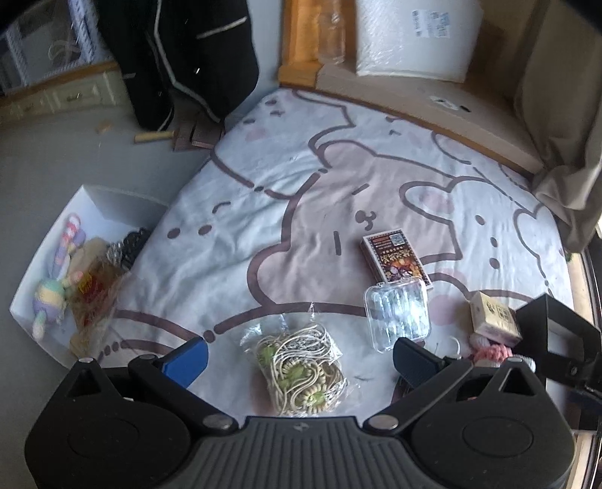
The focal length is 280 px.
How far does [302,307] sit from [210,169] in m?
0.238

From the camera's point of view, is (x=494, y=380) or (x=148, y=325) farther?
(x=148, y=325)

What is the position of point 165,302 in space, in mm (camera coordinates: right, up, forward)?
(-142, -39, 264)

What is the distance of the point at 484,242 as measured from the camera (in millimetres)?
334

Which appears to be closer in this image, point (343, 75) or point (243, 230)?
point (243, 230)

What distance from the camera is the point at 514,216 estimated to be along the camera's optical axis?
0.374m

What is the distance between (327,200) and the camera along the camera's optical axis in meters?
0.357

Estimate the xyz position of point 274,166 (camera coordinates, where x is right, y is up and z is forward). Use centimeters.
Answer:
(-4.1, 14.3, 38.6)

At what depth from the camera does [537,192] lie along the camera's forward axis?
398 millimetres

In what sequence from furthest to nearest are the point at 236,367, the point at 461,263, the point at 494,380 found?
the point at 461,263
the point at 236,367
the point at 494,380

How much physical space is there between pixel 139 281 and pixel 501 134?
26.86 inches

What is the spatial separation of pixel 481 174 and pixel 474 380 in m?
0.481

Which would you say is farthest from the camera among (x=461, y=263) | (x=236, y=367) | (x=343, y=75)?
(x=343, y=75)

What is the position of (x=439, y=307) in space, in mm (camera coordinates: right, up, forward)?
(151, -46, 281)

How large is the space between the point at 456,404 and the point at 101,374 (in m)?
0.105

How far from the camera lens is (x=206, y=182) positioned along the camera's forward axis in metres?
0.354

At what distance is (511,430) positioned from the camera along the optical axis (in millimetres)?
43

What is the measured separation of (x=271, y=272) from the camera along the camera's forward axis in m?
0.302

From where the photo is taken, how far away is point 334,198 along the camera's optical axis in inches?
14.20

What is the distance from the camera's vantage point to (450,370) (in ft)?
0.258

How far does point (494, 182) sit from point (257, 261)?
0.447 metres

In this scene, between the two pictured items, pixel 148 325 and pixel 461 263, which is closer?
pixel 148 325

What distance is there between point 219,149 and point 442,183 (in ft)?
1.141
